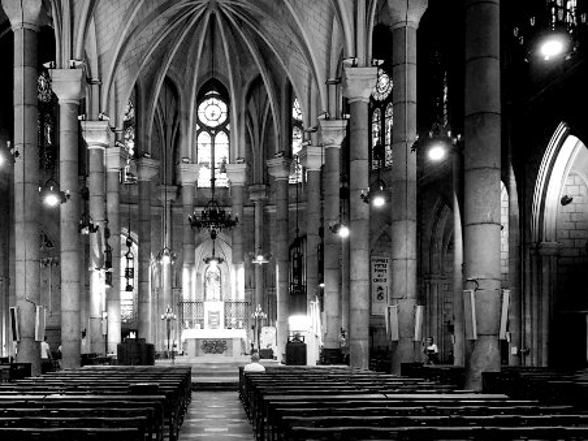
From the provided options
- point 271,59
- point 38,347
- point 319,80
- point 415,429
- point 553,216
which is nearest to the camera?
point 415,429

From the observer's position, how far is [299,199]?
5010 cm

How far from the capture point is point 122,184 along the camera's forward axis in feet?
164

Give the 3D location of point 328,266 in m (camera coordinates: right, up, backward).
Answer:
(1.36, -1.82, -36.99)

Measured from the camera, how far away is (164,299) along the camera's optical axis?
4848cm

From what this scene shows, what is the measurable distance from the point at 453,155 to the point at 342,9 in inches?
259

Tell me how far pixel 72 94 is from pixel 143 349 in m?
8.92

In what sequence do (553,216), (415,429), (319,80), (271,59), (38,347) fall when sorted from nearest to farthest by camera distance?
1. (415,429)
2. (38,347)
3. (553,216)
4. (319,80)
5. (271,59)

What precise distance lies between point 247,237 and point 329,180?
1602 cm

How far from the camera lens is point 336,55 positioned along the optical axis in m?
35.9

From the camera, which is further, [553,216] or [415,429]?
[553,216]

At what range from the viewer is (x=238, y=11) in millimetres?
43031

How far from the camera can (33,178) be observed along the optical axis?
23635 mm

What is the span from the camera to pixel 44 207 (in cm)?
4050

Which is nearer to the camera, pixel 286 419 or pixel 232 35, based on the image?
pixel 286 419

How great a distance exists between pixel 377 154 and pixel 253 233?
12240mm

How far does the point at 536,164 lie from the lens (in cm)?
2667

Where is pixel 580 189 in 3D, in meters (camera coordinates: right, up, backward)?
(8.14, 0.89, -26.99)

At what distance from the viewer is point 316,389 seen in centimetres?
1316

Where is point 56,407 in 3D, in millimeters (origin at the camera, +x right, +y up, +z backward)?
(-2523, -1994, -9613)

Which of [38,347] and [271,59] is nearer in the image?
[38,347]

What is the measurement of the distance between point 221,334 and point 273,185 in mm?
12619

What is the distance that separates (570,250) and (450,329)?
8.70m
